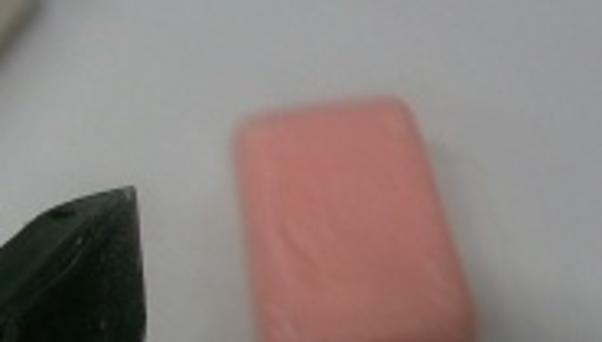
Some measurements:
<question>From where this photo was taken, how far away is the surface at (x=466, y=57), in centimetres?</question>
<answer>approx. 25.1 centimetres</answer>
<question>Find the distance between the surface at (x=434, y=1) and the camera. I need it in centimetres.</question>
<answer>approx. 26.9 centimetres</answer>
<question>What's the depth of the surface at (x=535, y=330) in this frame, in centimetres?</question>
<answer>approx. 18.8 centimetres</answer>
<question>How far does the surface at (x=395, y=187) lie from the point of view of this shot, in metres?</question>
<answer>approx. 0.181 metres</answer>
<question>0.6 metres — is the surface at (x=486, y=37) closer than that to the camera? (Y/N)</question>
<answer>Y</answer>
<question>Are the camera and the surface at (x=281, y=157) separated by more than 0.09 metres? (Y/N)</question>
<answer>Y</answer>
